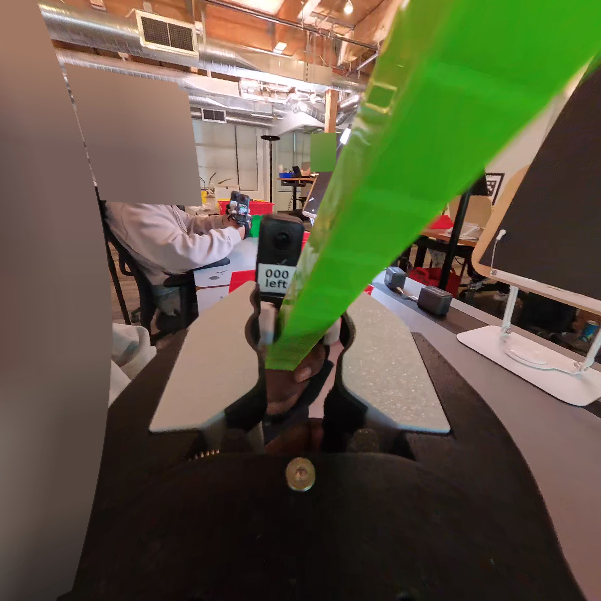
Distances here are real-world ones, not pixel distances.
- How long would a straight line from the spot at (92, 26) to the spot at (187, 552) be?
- around 5.200 m
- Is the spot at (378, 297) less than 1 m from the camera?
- yes
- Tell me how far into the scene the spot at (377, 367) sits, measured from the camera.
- around 0.079 m
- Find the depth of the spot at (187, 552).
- around 0.040 m
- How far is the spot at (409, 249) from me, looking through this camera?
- around 2.730 m
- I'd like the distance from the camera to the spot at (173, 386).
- around 0.072 m
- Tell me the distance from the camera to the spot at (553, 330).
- around 1.757 m
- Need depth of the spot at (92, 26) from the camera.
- around 3.080 m
